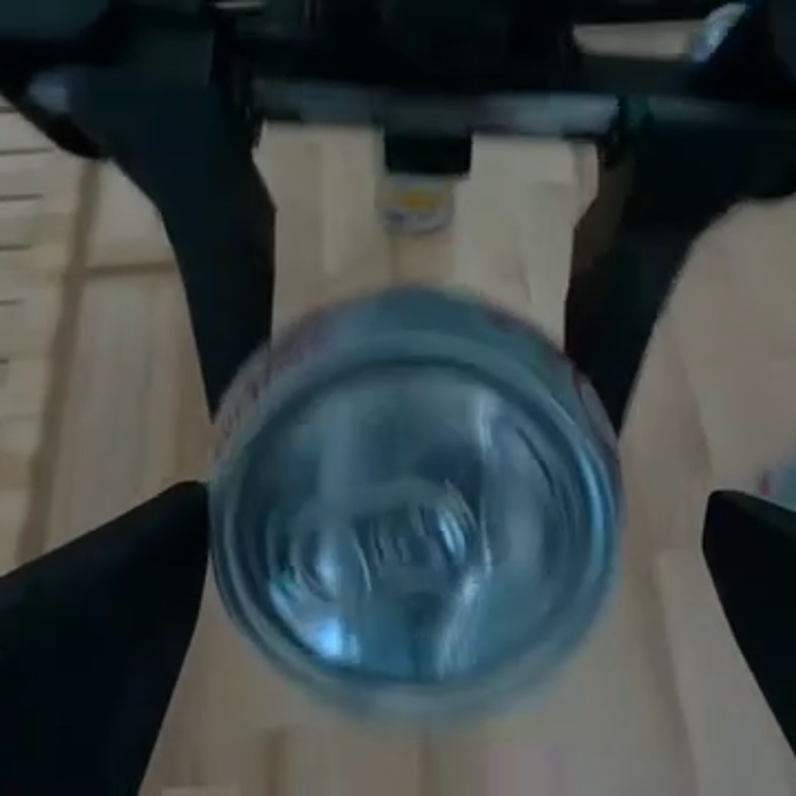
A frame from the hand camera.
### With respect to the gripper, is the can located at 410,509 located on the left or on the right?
Left, as far as I can tell.

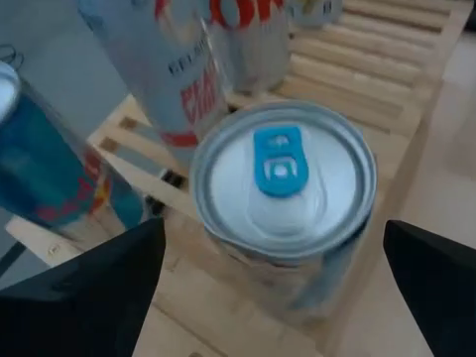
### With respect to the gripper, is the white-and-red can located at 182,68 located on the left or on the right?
Left, as far as I can tell.

